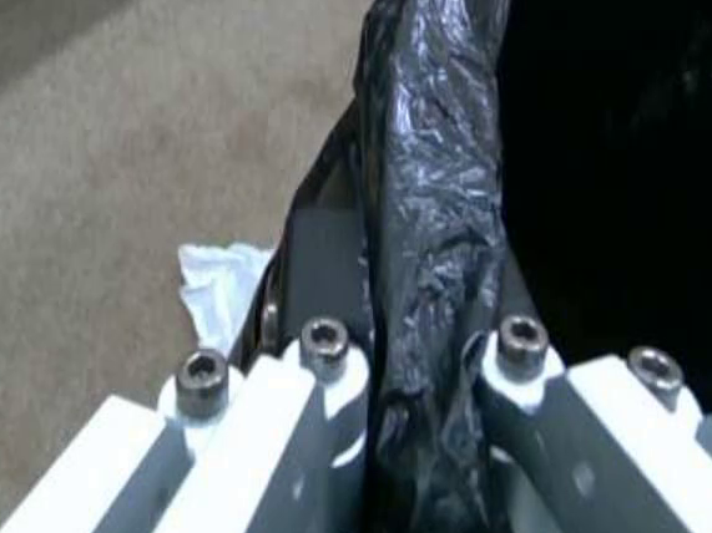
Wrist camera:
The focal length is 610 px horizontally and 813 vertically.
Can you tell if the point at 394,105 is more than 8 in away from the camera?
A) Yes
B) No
B

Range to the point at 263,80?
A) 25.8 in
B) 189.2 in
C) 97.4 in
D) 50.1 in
A

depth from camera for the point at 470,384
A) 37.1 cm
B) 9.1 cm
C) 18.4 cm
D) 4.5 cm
B

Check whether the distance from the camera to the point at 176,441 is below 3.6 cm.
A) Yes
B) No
B

